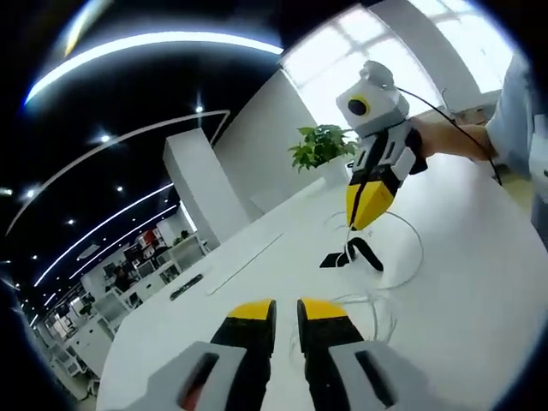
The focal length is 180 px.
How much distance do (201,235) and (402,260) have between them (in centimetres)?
304.1

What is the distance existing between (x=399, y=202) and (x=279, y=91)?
2.68 metres

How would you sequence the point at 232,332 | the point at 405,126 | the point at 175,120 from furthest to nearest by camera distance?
the point at 175,120, the point at 405,126, the point at 232,332

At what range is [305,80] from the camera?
78.24 inches

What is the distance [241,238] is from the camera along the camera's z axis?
84.3 centimetres

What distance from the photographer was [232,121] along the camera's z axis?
3129 mm

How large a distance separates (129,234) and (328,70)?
5.82 m

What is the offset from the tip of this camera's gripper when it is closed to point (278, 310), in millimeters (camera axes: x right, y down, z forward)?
(-3, 76, 96)

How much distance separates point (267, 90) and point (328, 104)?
3.390ft

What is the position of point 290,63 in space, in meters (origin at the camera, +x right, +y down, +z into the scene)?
(0.117, -2.218, 1.938)

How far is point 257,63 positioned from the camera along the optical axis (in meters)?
1.94

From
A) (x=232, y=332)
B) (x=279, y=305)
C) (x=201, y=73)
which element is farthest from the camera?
(x=201, y=73)

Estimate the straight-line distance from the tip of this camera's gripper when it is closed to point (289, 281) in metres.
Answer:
0.17

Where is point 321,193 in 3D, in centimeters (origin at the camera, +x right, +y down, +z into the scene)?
(18.7, -10.7, 85.3)

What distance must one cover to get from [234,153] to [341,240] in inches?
138.90

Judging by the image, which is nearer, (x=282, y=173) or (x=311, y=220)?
(x=311, y=220)

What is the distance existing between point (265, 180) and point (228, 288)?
296.9cm

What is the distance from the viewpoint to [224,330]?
0.227 ft

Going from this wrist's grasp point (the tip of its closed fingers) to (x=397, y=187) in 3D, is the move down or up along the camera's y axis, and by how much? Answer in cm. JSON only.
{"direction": "up", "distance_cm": 8.1}

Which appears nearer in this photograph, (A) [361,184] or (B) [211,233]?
(A) [361,184]

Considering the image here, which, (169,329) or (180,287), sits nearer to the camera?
(169,329)

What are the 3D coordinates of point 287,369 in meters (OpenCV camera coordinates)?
(0.004, 0.138, 0.119)

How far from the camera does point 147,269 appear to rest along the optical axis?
266.0cm

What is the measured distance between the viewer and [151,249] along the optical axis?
3.84 metres

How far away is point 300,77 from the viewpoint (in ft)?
6.55

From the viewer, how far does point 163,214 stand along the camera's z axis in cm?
443.3

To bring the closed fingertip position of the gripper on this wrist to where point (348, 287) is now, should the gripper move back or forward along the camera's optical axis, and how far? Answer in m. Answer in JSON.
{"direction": "forward", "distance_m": 0.068}
